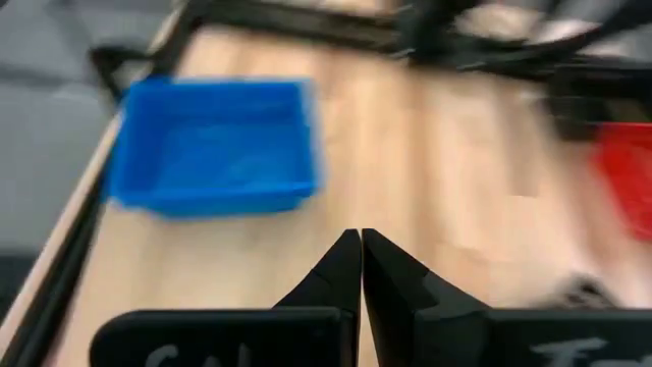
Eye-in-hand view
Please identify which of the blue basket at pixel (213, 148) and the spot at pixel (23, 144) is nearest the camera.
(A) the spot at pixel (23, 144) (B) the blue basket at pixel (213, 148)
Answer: B
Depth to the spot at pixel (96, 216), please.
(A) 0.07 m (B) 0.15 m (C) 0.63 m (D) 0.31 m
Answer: D
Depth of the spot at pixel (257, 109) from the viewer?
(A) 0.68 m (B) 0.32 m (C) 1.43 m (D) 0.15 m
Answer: B
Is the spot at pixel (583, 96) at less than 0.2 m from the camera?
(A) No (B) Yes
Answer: A
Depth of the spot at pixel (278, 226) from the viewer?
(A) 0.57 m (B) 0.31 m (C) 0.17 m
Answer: B
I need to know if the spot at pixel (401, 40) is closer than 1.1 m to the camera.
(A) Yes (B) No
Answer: A
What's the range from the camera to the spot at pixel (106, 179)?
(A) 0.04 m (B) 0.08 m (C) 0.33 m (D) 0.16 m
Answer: C
